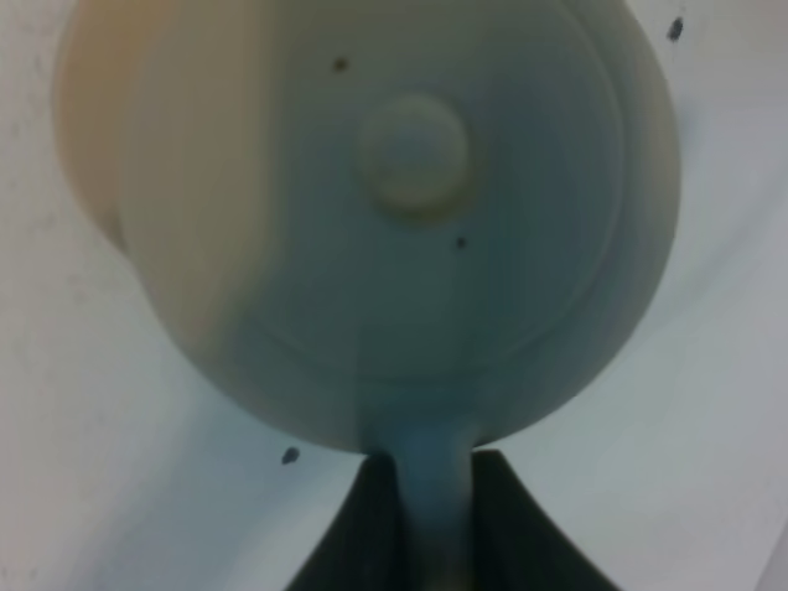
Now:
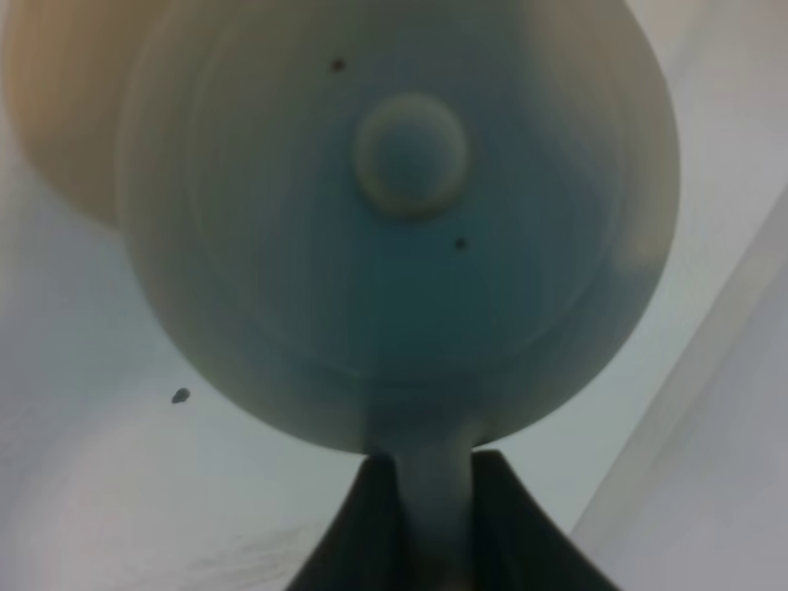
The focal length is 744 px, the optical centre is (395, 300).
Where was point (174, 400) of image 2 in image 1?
[284, 461]
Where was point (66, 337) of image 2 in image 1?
[166, 403]
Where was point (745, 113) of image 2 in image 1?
out of view
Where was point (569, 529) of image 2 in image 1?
[755, 582]
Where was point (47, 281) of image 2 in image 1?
[140, 348]
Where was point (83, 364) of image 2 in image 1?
[188, 430]
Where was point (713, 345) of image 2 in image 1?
out of view
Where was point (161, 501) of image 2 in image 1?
[288, 568]
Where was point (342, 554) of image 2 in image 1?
on the gripper
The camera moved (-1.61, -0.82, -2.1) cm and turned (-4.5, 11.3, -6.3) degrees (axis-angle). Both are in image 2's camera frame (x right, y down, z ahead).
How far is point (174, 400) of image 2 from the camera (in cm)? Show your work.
Same point in image 1: (284, 461)
Lens distortion: small
Corrected for the turn = (284, 461) rotated by (4.5, -11.3, 6.3) degrees = (115, 386)
Disparity in x = 115 − 174 = -59 px
Pixels from centre = 115 − 395 = -280 px
Depth = (focal length × move right − pixels from centre × move ahead) / disparity = (744 × (-1.61) − (-280) × (-2.1)) / (-59) = (-1197.84 − 588) / (-59) = -1785.84 / (-59) = 30.3 cm
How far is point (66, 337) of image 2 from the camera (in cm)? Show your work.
Same point in image 1: (166, 403)
Lens distortion: small
Corrected for the turn = (166, 403) rotated by (4.5, -11.3, 6.3) degrees = (-13, 314)
Disparity in x = -13 − 66 = -79 px
Pixels from centre = -13 − 395 = -408 px
Depth = (focal length × move right − pixels from centre × move ahead) / disparity = (744 × (-1.61) − (-408) × (-2.1)) / (-79) = (-1197.84 − 856.8) / (-79) = -2054.64 / (-79) = 26.0 cm
